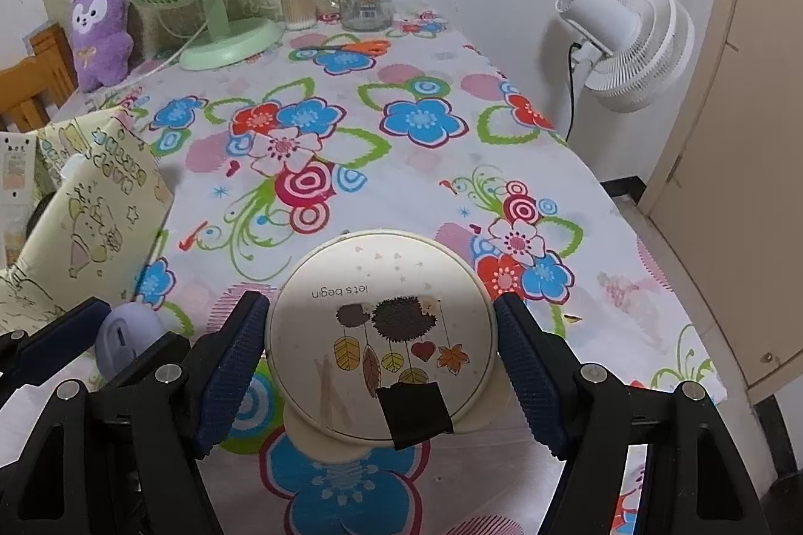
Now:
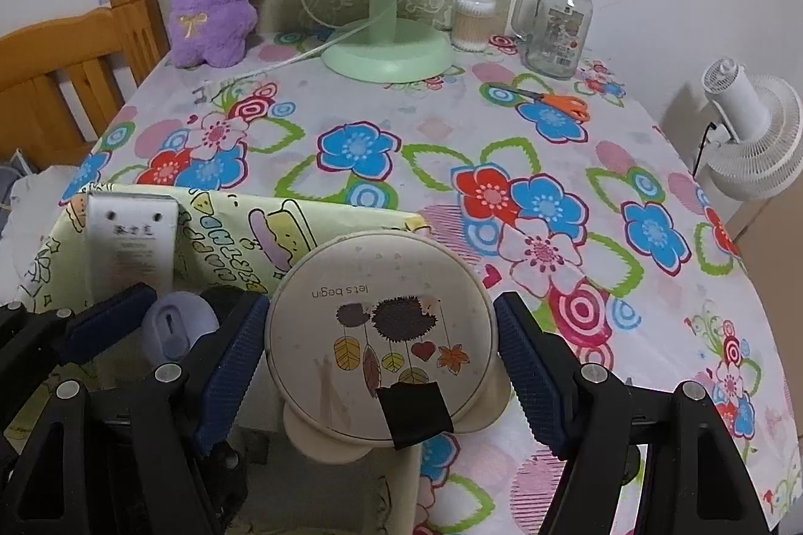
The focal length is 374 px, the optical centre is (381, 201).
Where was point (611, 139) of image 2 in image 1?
[403, 62]
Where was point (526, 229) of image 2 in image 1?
[276, 135]
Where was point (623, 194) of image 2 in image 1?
[393, 97]
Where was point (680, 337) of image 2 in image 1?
[431, 196]
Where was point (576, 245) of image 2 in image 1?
[320, 138]
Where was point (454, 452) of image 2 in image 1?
[172, 286]
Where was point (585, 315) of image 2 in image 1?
[309, 184]
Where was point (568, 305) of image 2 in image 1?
[294, 179]
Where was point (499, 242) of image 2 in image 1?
[250, 147]
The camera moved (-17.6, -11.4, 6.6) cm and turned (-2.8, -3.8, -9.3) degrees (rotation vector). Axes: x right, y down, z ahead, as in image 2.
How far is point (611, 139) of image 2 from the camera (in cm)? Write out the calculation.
Same point in image 1: (403, 62)
Lens distortion: too large to triangulate
Depth by eye ≈ 36.2 cm
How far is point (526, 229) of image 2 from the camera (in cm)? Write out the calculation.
Same point in image 1: (276, 135)
Lens distortion: too large to triangulate
Depth by eye ≈ 27.5 cm
